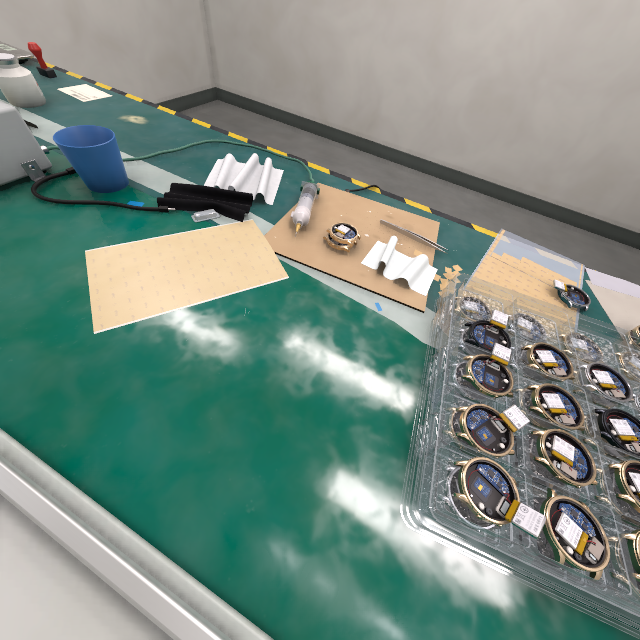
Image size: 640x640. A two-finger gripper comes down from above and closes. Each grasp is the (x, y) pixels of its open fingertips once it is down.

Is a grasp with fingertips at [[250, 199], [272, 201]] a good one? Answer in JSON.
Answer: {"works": false, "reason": "off_balance"}

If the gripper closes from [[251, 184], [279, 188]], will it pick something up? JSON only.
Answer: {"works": true}

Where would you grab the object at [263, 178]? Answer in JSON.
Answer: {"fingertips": [[255, 181], [275, 183]]}

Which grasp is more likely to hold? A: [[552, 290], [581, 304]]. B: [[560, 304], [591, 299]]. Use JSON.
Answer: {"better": "B", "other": "too_narrow"}

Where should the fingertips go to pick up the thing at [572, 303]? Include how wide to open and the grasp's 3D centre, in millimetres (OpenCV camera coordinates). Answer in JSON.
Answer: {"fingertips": [[542, 284], [592, 308]], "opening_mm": 74, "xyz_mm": [383, -37, 423]}

